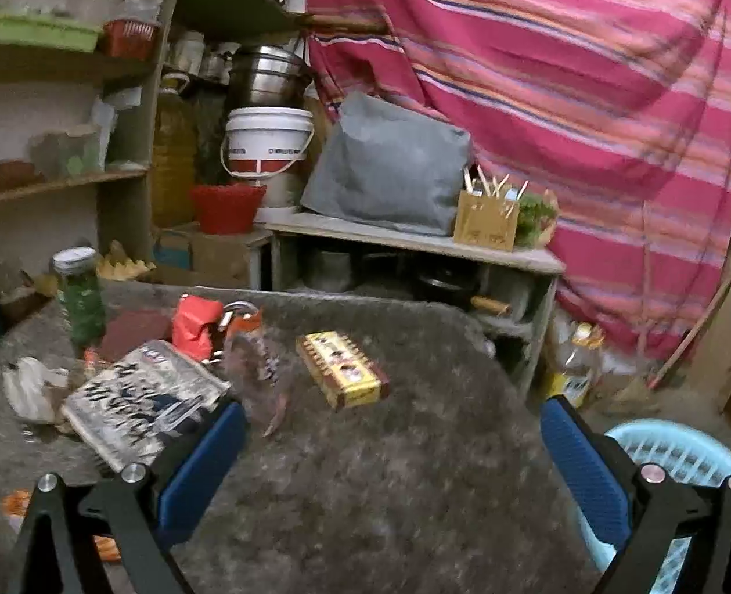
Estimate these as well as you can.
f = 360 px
What is the depth value of the spot at [167, 482], in centimetres? No need to be exact. Answer in a sentence.
Answer: The spot at [167, 482] is at a depth of 7 centimetres.
Any idea how far the spot at [631, 33] is from the spot at [167, 482], in centimetres? No need to be exact. Answer in a sentence.
Answer: Measured point to point, the spot at [631, 33] and the spot at [167, 482] are 154 centimetres apart.
Find the depth of the spot at [385, 166]. (Unit: centimetres) No need to be exact. Answer in a sentence.
Answer: The camera sees the spot at [385, 166] at a depth of 89 centimetres.
What is the depth value of the spot at [390, 475], in centimetres? No need to be exact. Answer in a sentence.
Answer: From the lens, the spot at [390, 475] is about 25 centimetres away.
